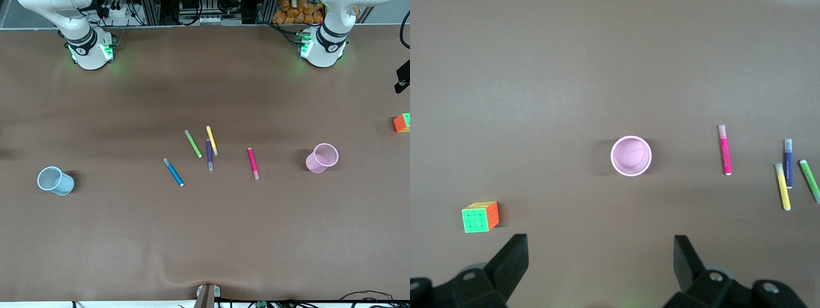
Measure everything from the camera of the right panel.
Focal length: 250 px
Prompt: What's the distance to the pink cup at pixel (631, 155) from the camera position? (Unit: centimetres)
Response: Approximately 64.4 centimetres

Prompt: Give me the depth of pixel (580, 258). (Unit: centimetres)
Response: Approximately 68.2 centimetres

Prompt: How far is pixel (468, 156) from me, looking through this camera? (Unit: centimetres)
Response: Approximately 64.6 centimetres

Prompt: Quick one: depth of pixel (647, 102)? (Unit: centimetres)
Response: Approximately 63.1 centimetres

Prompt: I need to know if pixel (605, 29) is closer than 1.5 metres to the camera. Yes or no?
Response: Yes

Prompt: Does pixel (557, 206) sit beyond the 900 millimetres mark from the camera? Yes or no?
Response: No

